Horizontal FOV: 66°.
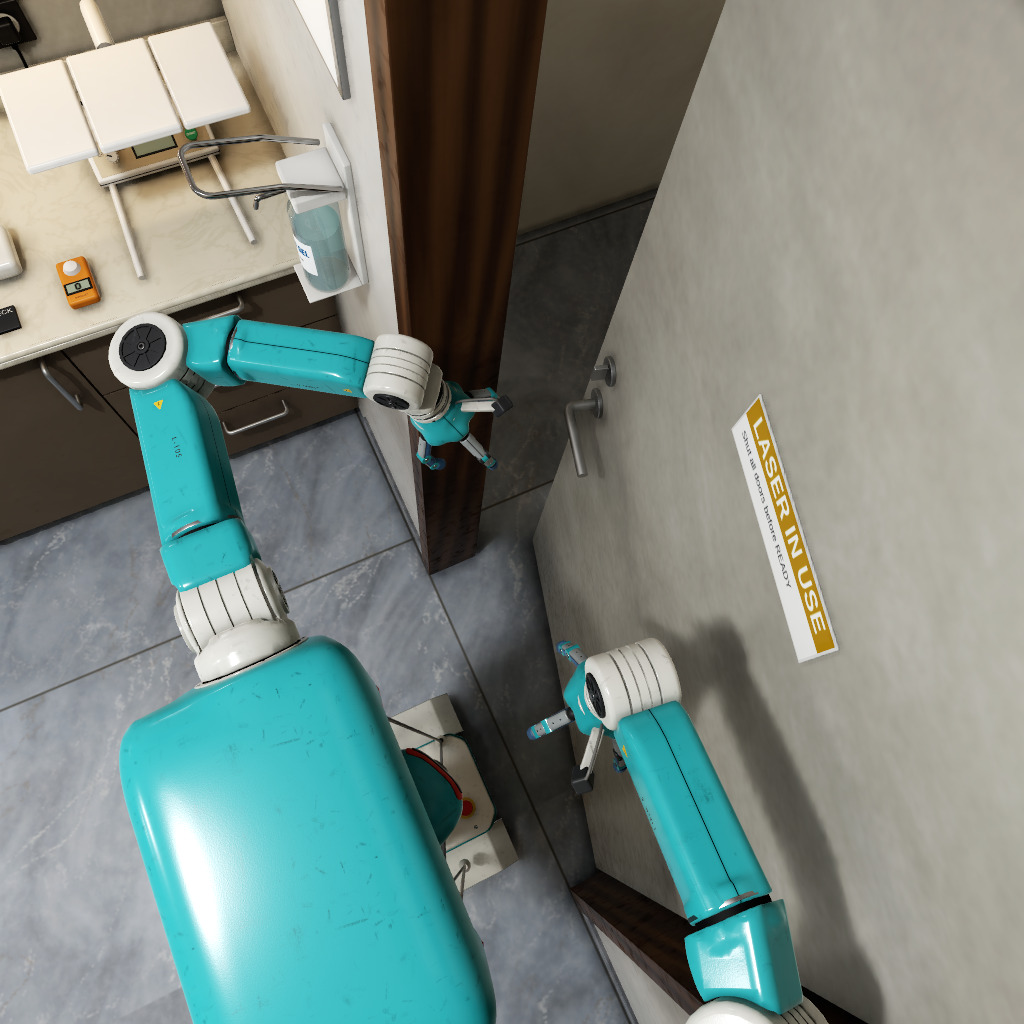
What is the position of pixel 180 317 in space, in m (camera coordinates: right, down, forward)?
(-0.675, -0.396, 1.610)

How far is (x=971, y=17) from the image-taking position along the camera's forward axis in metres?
0.438

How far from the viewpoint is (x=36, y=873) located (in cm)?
192.6

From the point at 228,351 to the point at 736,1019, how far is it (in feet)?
2.604

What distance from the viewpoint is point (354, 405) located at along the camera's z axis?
2.272 m

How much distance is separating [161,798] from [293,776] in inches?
4.66

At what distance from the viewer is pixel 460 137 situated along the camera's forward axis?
75.2 centimetres

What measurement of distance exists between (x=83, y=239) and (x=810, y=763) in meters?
1.561

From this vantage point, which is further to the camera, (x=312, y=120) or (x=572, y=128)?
(x=572, y=128)

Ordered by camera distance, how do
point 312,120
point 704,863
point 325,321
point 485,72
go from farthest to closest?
1. point 325,321
2. point 312,120
3. point 485,72
4. point 704,863

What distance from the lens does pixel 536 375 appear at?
97.43 inches

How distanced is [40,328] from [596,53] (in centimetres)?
151.0

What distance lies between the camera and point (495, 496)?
7.659ft

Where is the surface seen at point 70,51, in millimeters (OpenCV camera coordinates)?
(-879, -917, 1575)

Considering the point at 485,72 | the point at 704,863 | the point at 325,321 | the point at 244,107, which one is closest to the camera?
the point at 704,863

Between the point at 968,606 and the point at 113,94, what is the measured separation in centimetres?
141.0

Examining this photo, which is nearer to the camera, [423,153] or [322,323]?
[423,153]

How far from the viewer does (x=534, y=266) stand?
2604 millimetres

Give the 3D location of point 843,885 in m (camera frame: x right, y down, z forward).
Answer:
(0.306, 0.344, 0.729)

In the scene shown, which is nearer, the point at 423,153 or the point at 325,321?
the point at 423,153

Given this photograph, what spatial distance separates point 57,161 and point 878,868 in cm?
143.2

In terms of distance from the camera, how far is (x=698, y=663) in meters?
1.034

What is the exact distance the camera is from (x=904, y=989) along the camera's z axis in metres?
0.651
